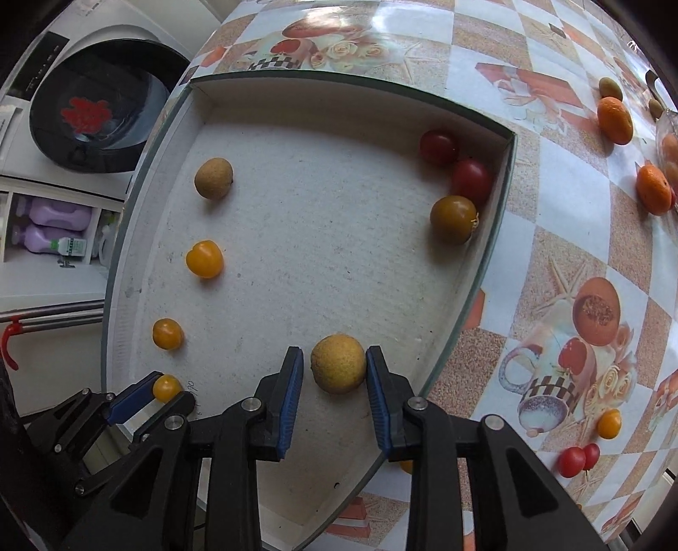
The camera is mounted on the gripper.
### how far the point at 326,404 from the point at 340,155
Give it in meters.
0.137 meters.

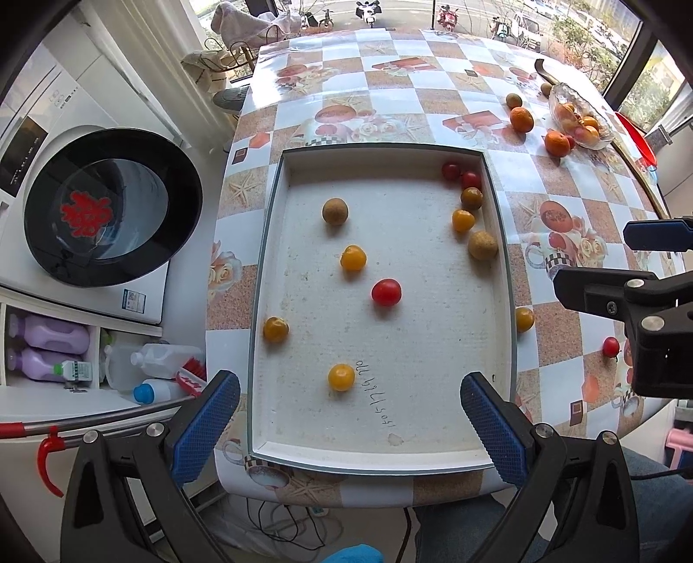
### how far the point at 155,205 from the point at 137,206
Give it in meters.
0.167 meters.

